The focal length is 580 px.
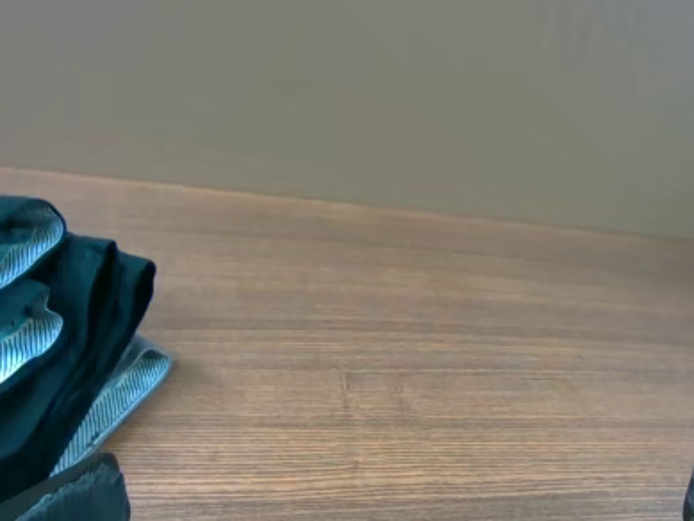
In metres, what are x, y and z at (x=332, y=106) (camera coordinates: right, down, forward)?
(-0.012, -0.149, 0.571)

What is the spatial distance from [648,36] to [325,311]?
0.43 meters

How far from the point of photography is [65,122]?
22.08 inches

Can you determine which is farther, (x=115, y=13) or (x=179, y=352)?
(x=115, y=13)

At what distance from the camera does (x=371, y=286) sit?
0.48 metres

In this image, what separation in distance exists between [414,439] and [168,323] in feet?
0.60

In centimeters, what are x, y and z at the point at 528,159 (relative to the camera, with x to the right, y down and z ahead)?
(19.9, -11.0, 61.7)

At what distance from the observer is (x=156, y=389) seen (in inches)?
13.71

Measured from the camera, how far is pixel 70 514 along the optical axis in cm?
8.4

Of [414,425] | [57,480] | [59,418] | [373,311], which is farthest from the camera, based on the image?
[373,311]

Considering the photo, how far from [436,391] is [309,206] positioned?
282 millimetres

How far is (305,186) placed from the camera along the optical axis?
2.014 ft

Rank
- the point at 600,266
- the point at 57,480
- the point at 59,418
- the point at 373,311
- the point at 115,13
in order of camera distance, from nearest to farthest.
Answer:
the point at 57,480, the point at 59,418, the point at 373,311, the point at 115,13, the point at 600,266

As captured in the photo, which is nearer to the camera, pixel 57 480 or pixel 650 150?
pixel 57 480

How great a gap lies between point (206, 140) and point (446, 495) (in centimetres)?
41.2

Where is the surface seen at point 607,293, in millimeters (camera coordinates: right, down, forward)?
(253, 32, 537)

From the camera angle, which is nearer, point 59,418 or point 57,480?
point 57,480

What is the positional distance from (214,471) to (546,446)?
7.78 inches

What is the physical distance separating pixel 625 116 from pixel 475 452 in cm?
43.7

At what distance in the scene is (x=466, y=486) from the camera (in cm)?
31.4

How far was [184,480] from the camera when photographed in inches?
11.65

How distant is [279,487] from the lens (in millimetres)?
299

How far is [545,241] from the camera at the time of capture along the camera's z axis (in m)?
0.62
